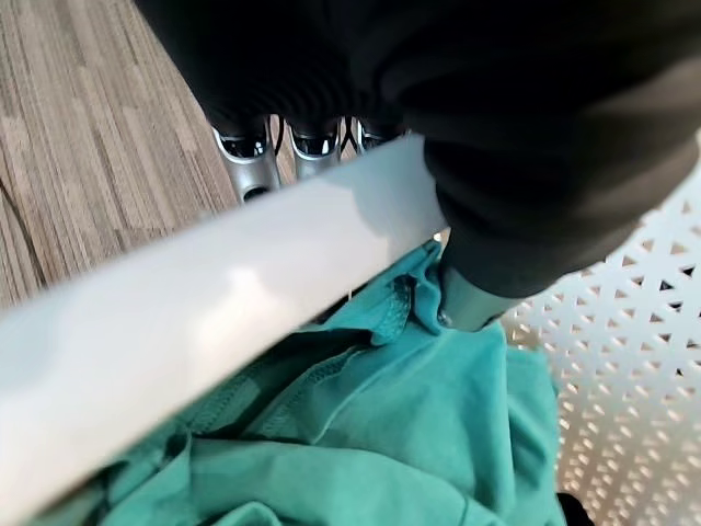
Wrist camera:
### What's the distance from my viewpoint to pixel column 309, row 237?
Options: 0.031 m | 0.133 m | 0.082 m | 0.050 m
0.082 m

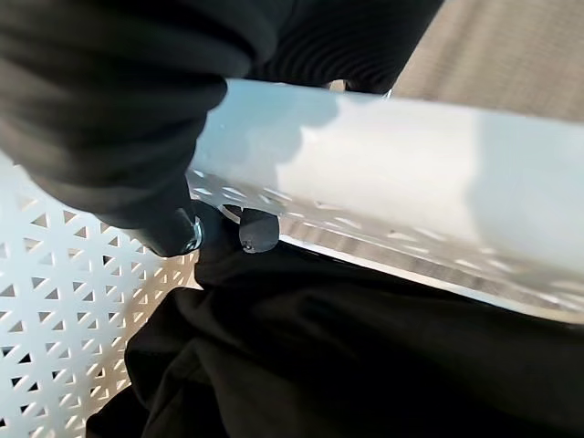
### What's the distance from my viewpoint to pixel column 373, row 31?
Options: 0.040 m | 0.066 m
0.066 m

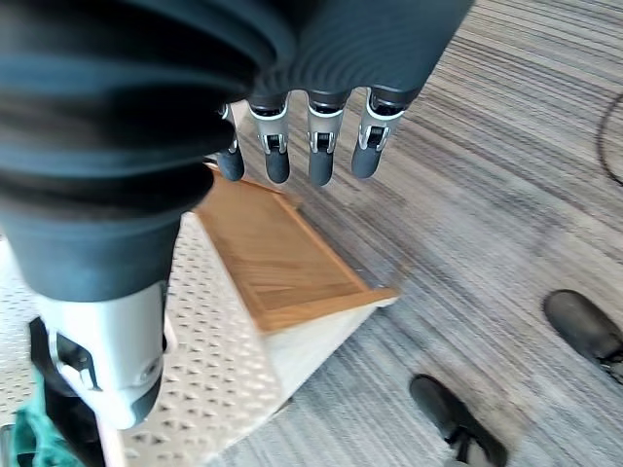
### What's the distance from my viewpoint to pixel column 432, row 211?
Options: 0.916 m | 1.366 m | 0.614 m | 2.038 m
0.614 m

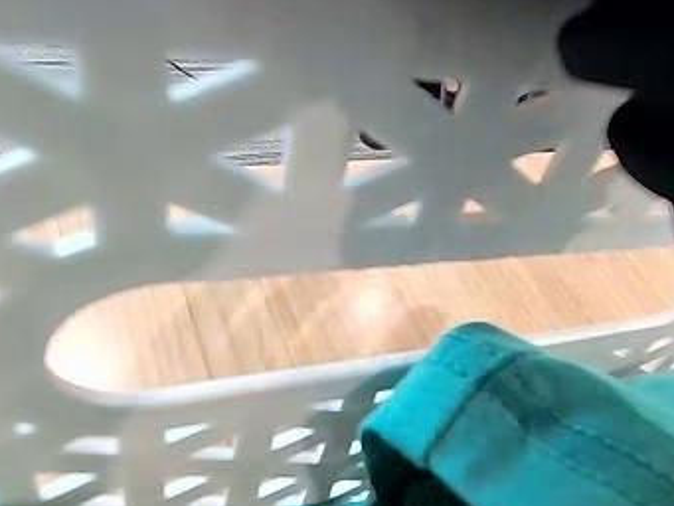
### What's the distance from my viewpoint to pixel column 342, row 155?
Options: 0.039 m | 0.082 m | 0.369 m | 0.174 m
0.082 m

